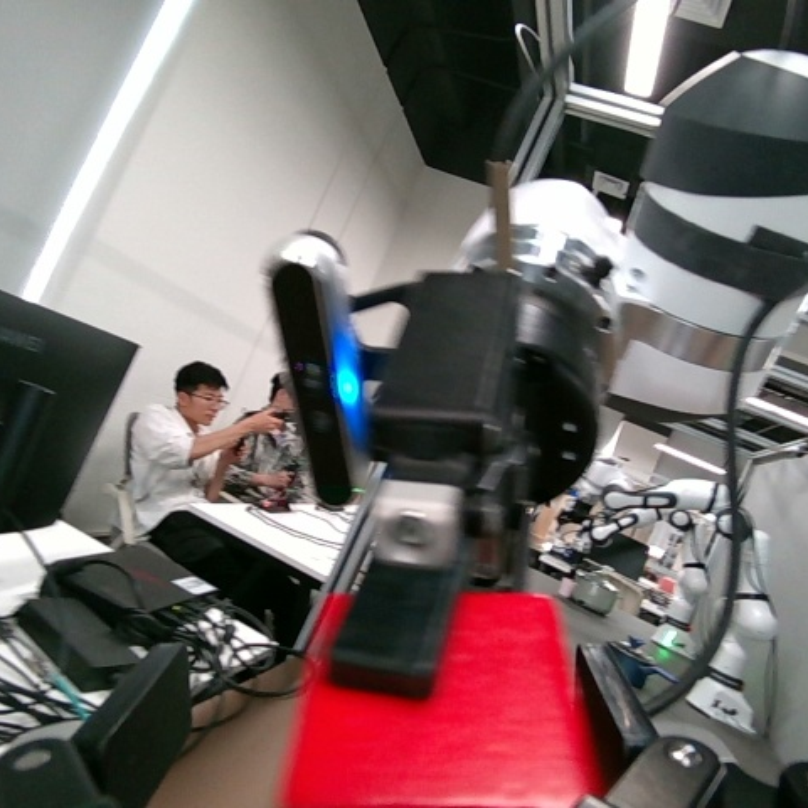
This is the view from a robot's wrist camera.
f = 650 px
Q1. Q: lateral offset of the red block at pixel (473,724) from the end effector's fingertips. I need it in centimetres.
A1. Roughly 1.9 centimetres to the right for the red block at pixel (473,724).

